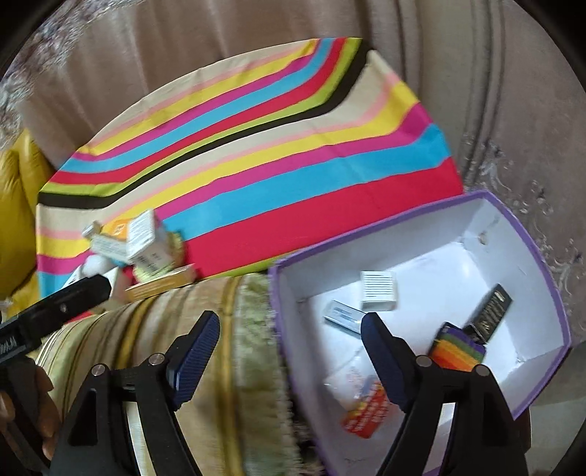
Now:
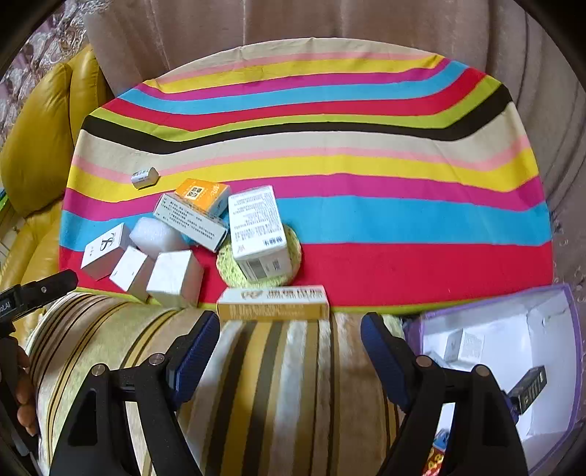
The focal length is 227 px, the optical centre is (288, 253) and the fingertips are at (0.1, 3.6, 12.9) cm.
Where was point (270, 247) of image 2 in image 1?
[144, 245]
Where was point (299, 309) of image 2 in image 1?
[169, 280]
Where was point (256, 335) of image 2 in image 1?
[141, 305]
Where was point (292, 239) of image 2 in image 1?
[174, 238]
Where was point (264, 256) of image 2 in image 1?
[142, 252]
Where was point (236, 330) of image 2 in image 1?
[134, 306]
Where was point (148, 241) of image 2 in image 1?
[91, 270]
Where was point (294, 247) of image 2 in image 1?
[174, 243]
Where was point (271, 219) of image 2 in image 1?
[148, 227]
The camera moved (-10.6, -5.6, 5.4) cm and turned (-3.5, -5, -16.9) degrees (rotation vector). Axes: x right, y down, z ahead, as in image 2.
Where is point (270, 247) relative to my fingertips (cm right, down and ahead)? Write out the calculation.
Match in image 1: (144, 245)
Lens distortion: too large to triangulate
Estimated depth ≈ 15.2 cm
Right of the camera = (x − centre x) × depth / focal length = (270 − 288) × 15.2 / 227 = -1.2 cm
Down from the camera = (y − centre y) × depth / focal length = (247 − 253) × 15.2 / 227 = -0.4 cm
From the fingertips = (right, down, depth) − fingertips = (-1.2, -0.4, 15.2) − (0.1, 3.6, 12.9) = (-1.3, -4.0, 2.3) cm
Between the fingers? no
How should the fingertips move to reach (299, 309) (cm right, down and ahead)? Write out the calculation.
Match in image 1: (169, 280)
Lens distortion: too large to triangulate
Estimated depth ≈ 15.2 cm
Right of the camera = (x − centre x) × depth / focal length = (299 − 288) × 15.2 / 227 = 0.7 cm
Down from the camera = (y − centre y) × depth / focal length = (309 − 253) × 15.2 / 227 = 3.7 cm
From the fingertips = (right, down, depth) − fingertips = (0.7, 3.7, 15.2) − (0.1, 3.6, 12.9) = (0.6, 0.1, 2.3) cm
Between the fingers? no
